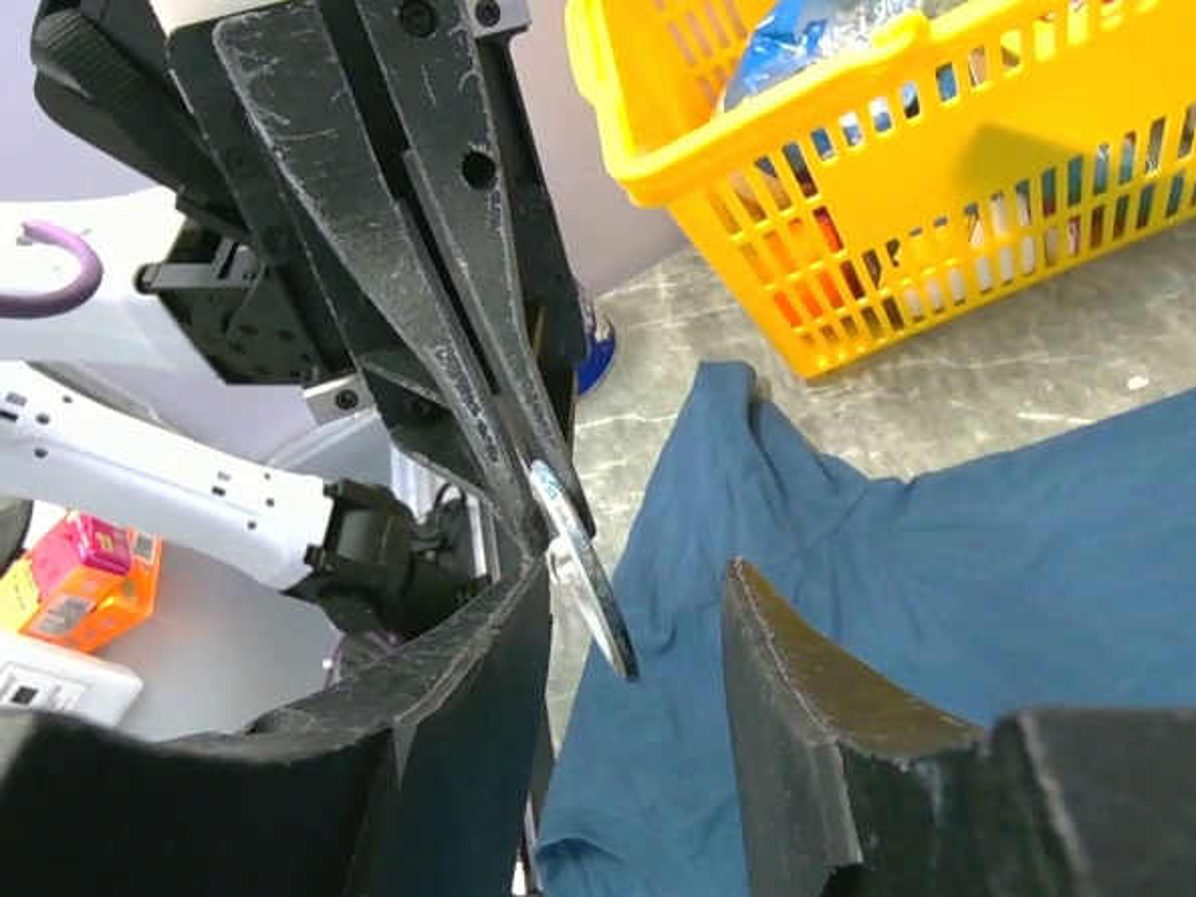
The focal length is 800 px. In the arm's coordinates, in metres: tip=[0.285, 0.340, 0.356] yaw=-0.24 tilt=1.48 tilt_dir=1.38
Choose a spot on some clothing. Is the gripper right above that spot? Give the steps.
Clothing: pixel (1100, 565)
Where the gripper would land: (929, 853)
Offset right in the picture ≈ 0.116 m
Offset up in the picture ≈ 0.139 m
Picture right, in the arm's axes = (cos(yaw), sin(yaw)) = (cos(-0.24), sin(-0.24)) = (0.971, -0.238)
Picture up, in the arm's axes = (-sin(yaw), cos(yaw)) = (0.238, 0.971)
Move = offset right × picture right + offset up × picture up = 0.116 × (0.971, -0.238) + 0.139 × (0.238, 0.971) = (0.146, 0.107) m
Target = tip + move = (0.285, 0.340) + (0.146, 0.107) = (0.431, 0.447) m
Length of the move = √(0.146² + 0.107²) = 0.181 m
Lined up (within 0.02 m)? 0.181 ≥ 0.02, so no
